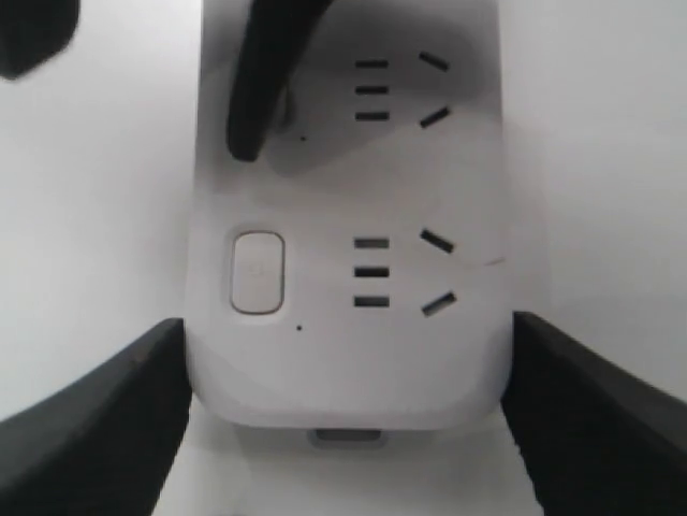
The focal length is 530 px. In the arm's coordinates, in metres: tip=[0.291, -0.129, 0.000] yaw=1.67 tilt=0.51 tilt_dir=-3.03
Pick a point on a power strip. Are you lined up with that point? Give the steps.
Power strip: pixel (344, 372)
Going straight down, the gripper lands at: (348, 375)
Gap right in the picture ≈ -0.001 m
Gap up in the picture ≈ 0.002 m
Picture right, in the arm's axes = (cos(yaw), sin(yaw)) = (cos(1.67), sin(1.67)) = (-0.099, 0.995)
Picture up, in the arm's axes = (-sin(yaw), cos(yaw)) = (-0.995, -0.099)
Move = gap right × picture right + gap up × picture up = -0.001 × (-0.099, 0.995) + 0.002 × (-0.995, -0.099) = (-0.002, -0.001) m
Target = tip + move = (0.291, -0.129) + (-0.002, -0.001) = (0.289, -0.130) m
Distance to move = √((-0.002)² + (-0.001)²) = 0.002 m
Lined up (within 0.02 m)? 0.002 < 0.02, so yes
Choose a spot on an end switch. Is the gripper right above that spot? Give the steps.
End switch: pixel (258, 272)
Going straight down, the gripper lands at: (348, 375)
Gap right in the picture ≈ -0.019 m
Gap up in the picture ≈ 0.022 m
Picture right, in the arm's axes = (cos(yaw), sin(yaw)) = (cos(1.67), sin(1.67)) = (-0.099, 0.995)
Picture up, in the arm's axes = (-sin(yaw), cos(yaw)) = (-0.995, -0.099)
Move = gap right × picture right + gap up × picture up = -0.019 × (-0.099, 0.995) + 0.022 × (-0.995, -0.099) = (-0.020, -0.021) m
Target = tip + move = (0.291, -0.129) + (-0.020, -0.021) = (0.271, -0.150) m
Distance to move = √((-0.020)² + (-0.021)²) = 0.029 m
Lined up (within 0.02 m)? 0.029 ≥ 0.02, so no
